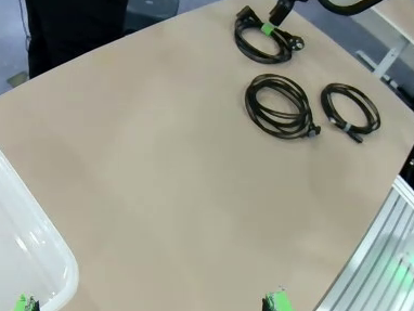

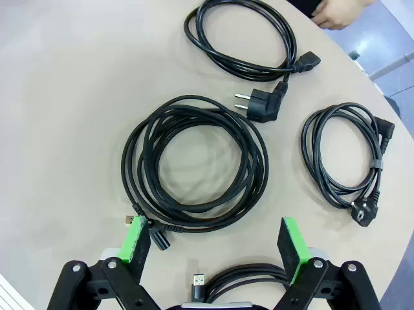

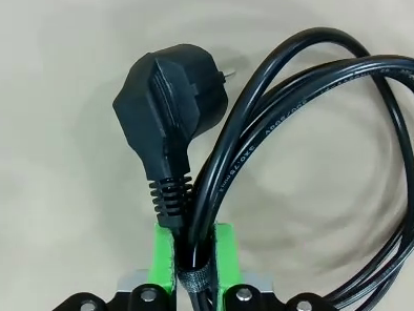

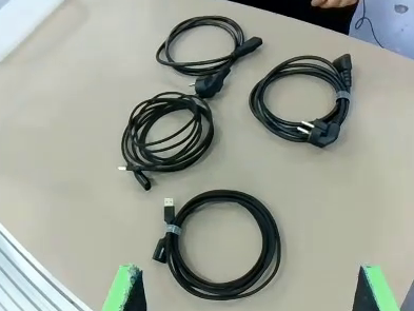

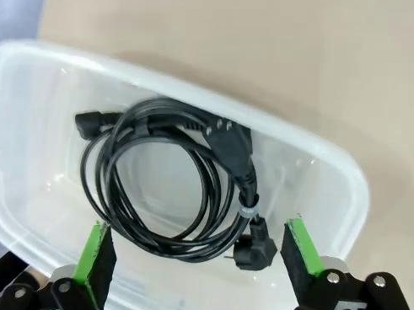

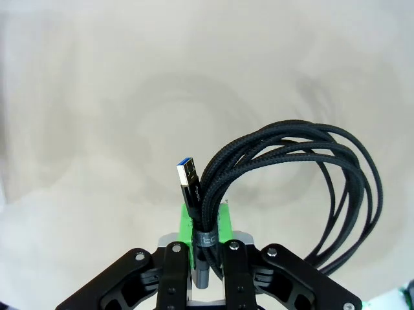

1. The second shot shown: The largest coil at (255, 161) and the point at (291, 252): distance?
Just about 149 millimetres.
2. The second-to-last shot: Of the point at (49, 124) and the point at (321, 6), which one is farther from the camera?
the point at (49, 124)
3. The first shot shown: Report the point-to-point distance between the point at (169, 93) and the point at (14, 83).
It comes to 1380 millimetres.
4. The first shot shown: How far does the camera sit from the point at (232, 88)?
The camera is 777 millimetres from the point at (232, 88).
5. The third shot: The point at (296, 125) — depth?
About 191 millimetres.
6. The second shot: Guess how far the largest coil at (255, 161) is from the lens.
249 millimetres from the camera.
